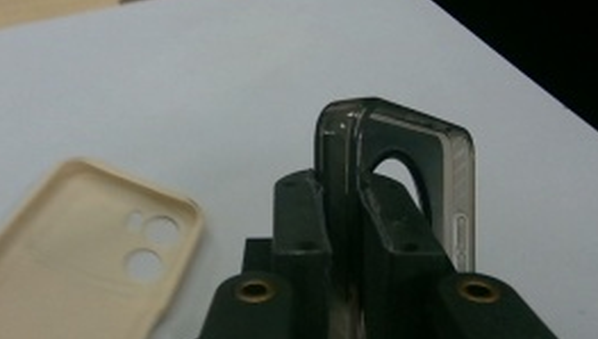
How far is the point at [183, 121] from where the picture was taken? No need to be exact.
30 centimeters.

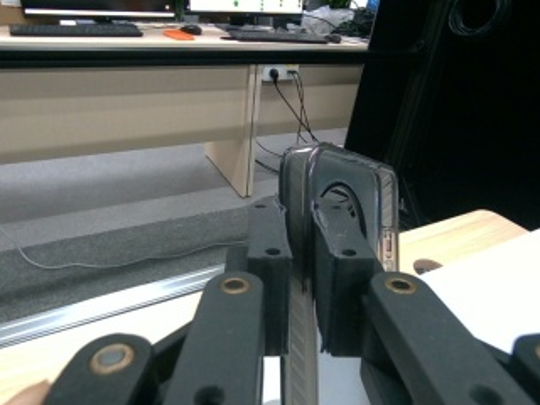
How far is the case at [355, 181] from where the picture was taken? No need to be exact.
14 centimeters.

